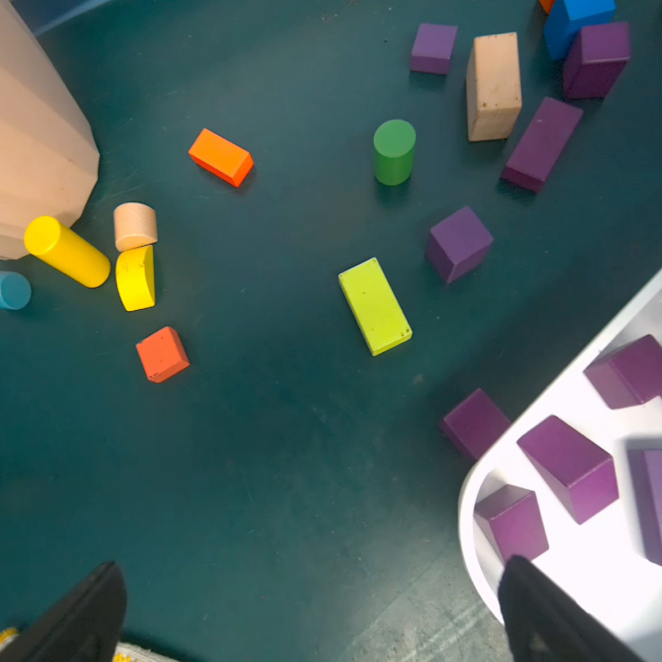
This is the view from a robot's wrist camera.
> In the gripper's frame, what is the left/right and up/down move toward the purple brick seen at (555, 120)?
right by 174 mm, up by 105 mm
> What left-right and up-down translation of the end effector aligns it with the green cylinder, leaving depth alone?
right by 60 mm, up by 95 mm
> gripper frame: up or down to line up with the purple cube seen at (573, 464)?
down
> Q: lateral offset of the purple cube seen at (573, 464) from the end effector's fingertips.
right by 151 mm
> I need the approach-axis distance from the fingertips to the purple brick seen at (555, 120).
~246 mm
